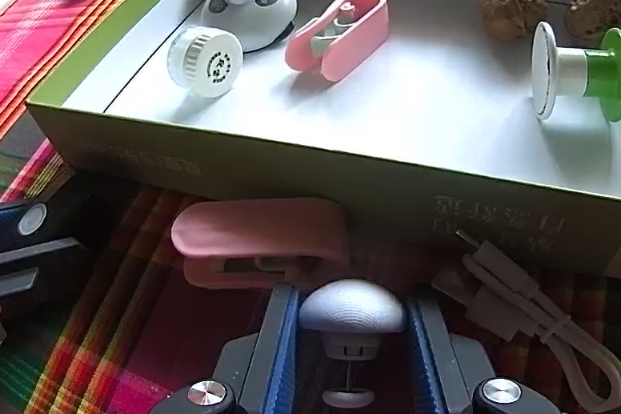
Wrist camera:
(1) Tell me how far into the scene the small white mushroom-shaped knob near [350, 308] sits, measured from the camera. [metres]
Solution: 0.107 metres
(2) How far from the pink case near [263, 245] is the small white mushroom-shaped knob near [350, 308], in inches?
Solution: 1.2 inches
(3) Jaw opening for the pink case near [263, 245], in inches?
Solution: 1.0 inches
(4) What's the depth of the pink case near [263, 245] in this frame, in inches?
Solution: 4.9 inches
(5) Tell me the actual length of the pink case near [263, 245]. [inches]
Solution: 1.8 inches
